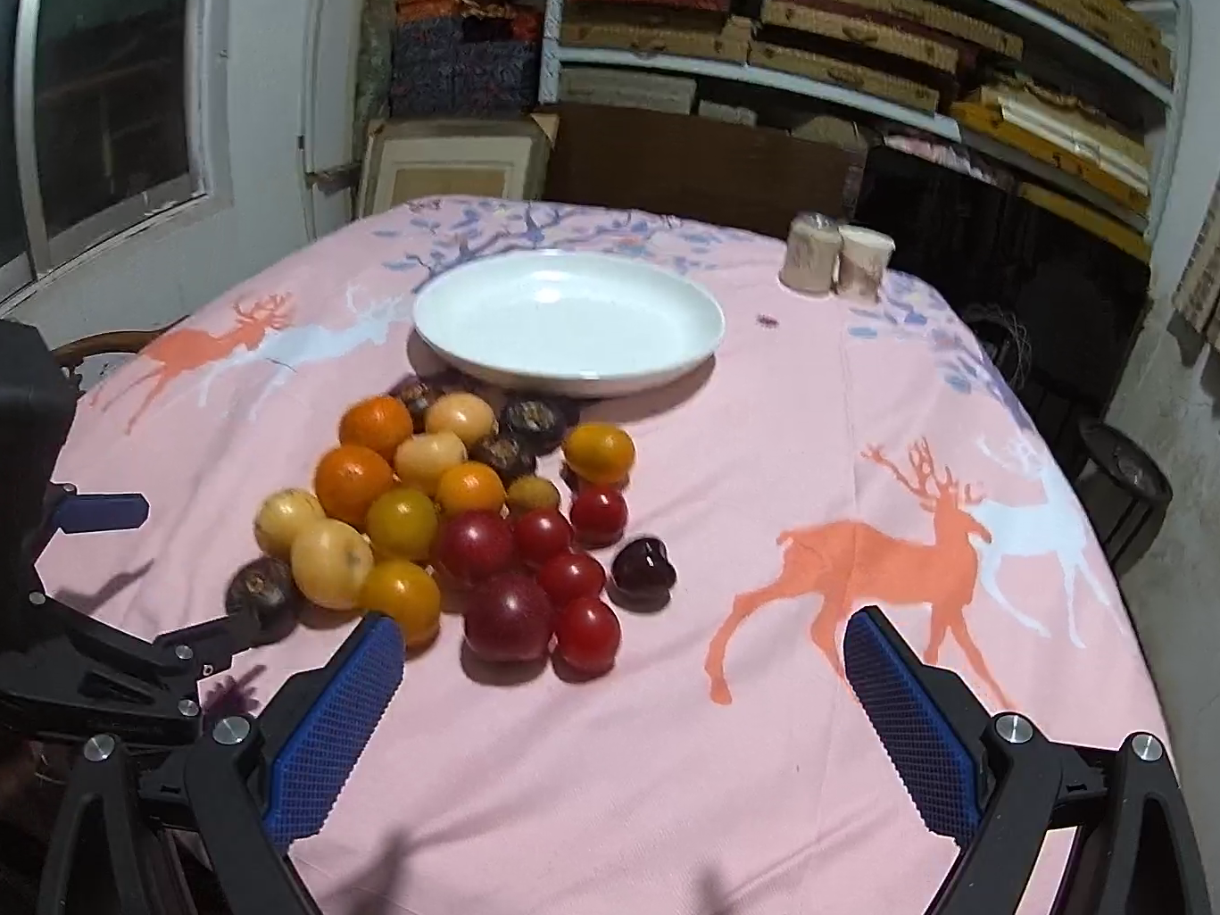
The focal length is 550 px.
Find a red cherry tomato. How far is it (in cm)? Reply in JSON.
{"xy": [585, 630], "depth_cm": 21.7}
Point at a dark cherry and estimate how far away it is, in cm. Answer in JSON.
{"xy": [645, 578], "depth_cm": 24.9}
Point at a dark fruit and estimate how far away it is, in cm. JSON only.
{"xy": [511, 614], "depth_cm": 21.0}
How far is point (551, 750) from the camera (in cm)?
19.3
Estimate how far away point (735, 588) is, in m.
0.270
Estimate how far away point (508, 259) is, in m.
0.516
